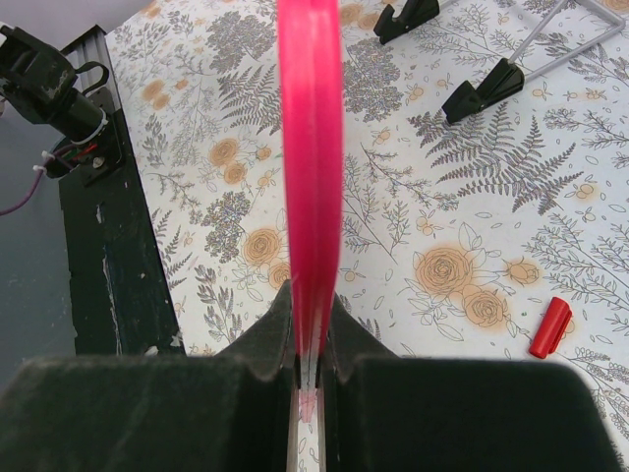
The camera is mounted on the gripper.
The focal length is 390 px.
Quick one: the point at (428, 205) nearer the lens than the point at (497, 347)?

Nope

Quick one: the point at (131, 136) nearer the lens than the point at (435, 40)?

Nope

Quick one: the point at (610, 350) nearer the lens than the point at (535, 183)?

Yep

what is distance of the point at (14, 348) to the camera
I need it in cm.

44.2

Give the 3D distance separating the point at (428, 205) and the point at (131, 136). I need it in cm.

43.0

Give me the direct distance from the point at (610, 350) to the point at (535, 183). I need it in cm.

13.3

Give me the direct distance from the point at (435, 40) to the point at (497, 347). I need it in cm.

32.4

